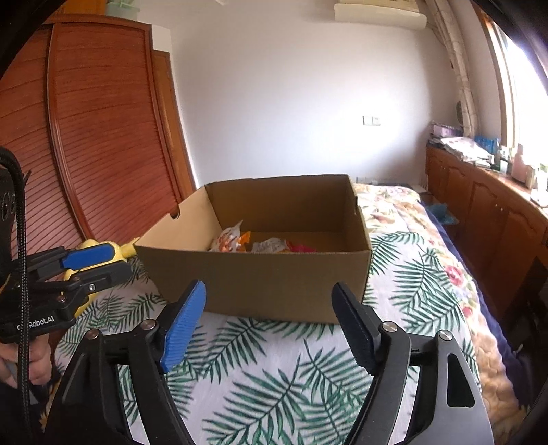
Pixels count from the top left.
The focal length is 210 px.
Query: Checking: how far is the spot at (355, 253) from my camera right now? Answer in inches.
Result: 7.0 in
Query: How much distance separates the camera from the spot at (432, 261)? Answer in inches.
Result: 11.5 in
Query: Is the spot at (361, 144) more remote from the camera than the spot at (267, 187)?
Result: Yes
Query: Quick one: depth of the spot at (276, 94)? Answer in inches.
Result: 66.6 in
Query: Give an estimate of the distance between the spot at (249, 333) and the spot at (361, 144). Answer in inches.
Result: 77.5 in
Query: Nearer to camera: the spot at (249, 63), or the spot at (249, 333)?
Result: The spot at (249, 333)
